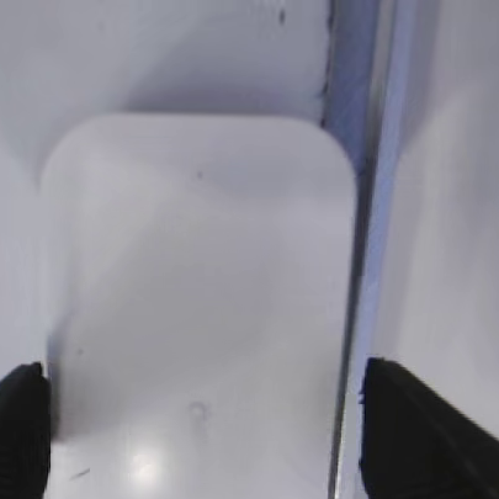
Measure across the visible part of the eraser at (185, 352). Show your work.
Real size ≈ 6.1 cm
Endpoints: (52, 352), (340, 352)
Apparent size = 340 − 52 = 288 px
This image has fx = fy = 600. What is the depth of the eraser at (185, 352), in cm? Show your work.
Depth = focal length × real size ÷ apparent size = 600 × 6.1 ÷ 288 = 12.7 cm
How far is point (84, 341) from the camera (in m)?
0.125
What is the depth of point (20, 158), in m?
0.147
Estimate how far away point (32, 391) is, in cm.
11.2
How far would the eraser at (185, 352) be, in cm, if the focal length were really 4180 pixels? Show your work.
Depth = focal length × real size ÷ apparent size = 4180 × 6.1 ÷ 288 = 88.5 cm
